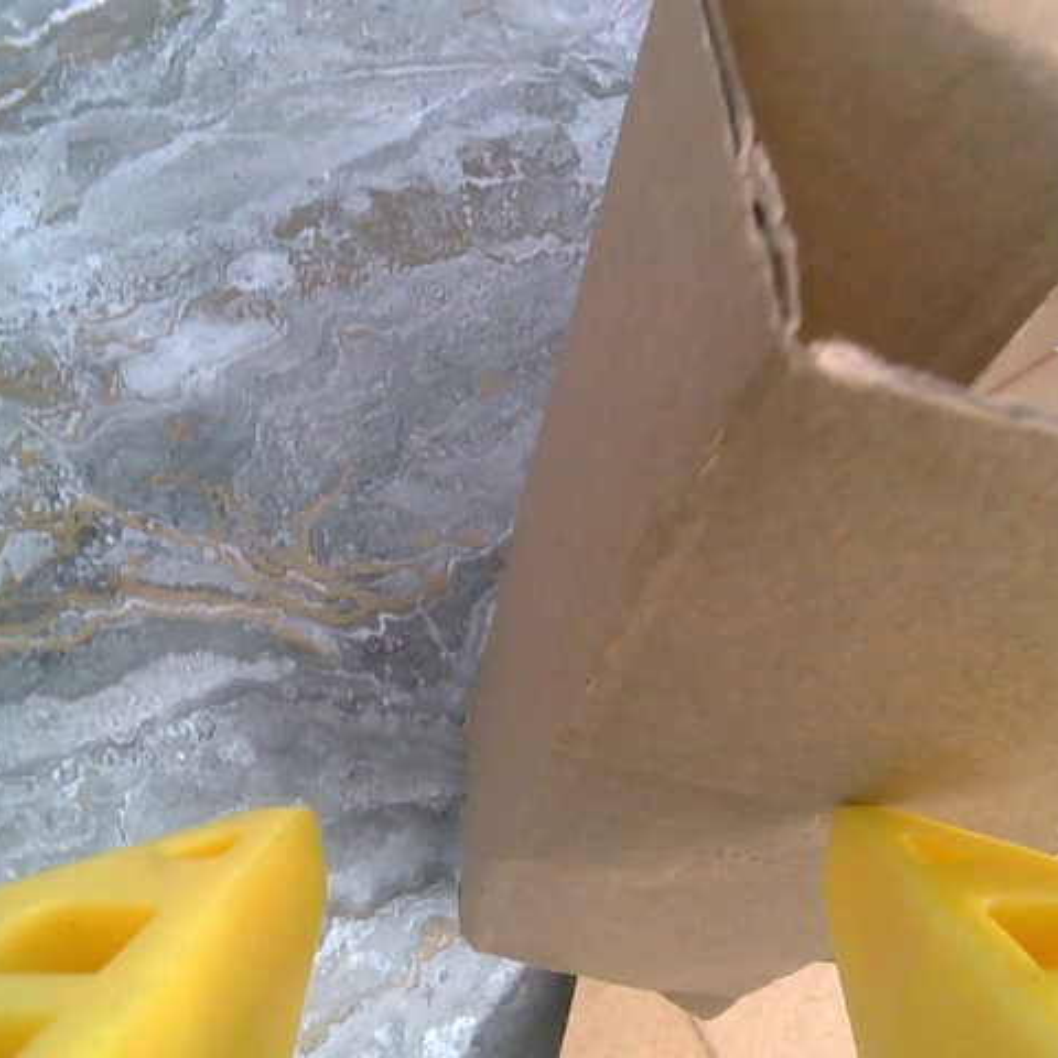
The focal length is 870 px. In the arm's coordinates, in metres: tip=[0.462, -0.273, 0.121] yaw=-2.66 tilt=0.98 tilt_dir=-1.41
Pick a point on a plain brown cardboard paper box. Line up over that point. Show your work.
Plain brown cardboard paper box: at (818, 578)
Where the gripper would land: (358, 900)
Error right in the picture ≈ -0.001 m
Error up in the picture ≈ 0.015 m
Picture right, in the arm's axes = (cos(yaw), sin(yaw)) = (cos(-2.66), sin(-2.66)) = (-0.886, -0.463)
Picture up, in the arm's axes = (-sin(yaw), cos(yaw)) = (0.463, -0.886)
Move = error right × picture right + error up × picture up = -0.001 × (-0.886, -0.463) + 0.015 × (0.463, -0.886) = (0.008, -0.013) m
Goal = tip + move = (0.462, -0.273) + (0.008, -0.013) = (0.470, -0.286) m
Distance to move = √(0.008² + (-0.013)²) = 0.015 m
Lined up to begin with (within 0.02 m)? 0.015 < 0.02, so yes
